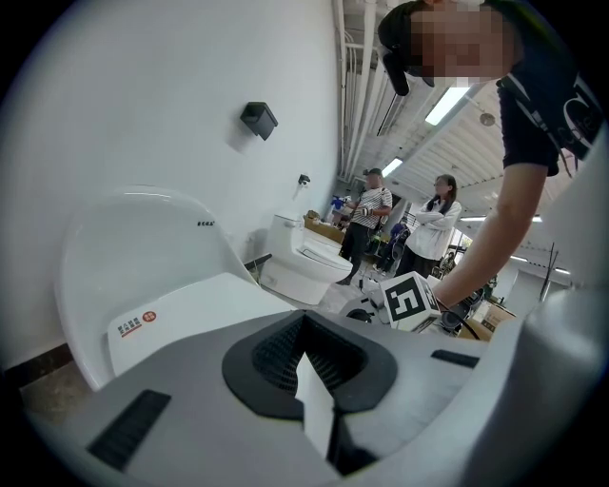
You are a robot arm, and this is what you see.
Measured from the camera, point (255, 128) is 23.1 in away.
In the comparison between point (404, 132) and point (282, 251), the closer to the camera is point (282, 251).
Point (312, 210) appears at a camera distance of 116.3 in.
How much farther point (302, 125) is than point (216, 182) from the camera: 20.2 in.
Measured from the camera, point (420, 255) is 42.9 in away.
